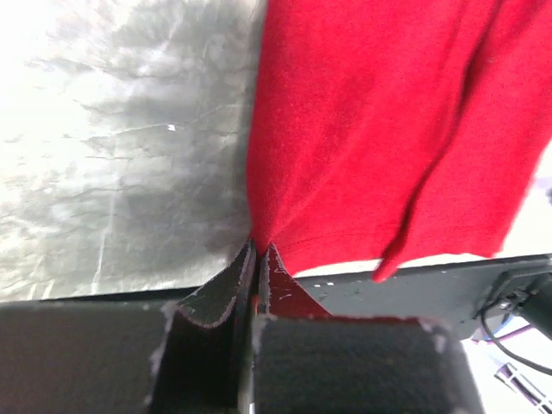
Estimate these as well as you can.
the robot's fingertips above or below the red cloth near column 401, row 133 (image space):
below
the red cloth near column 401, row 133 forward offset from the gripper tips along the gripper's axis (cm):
5.9
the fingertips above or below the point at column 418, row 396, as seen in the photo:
above
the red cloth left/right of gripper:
right
